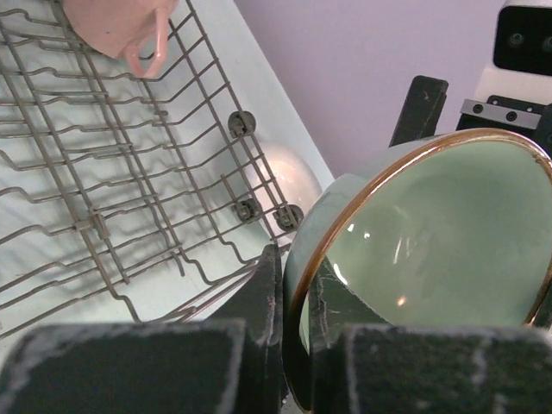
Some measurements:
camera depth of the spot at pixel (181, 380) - 1.4 in
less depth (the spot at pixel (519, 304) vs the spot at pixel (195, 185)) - the spot at pixel (519, 304)
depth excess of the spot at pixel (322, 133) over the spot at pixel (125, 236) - 17.6 in
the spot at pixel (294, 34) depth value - 29.4 in
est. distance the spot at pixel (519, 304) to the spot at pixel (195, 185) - 14.2 in
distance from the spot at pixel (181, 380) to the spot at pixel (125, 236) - 13.9 in
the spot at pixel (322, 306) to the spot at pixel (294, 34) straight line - 29.9 in
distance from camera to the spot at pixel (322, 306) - 3.3 in
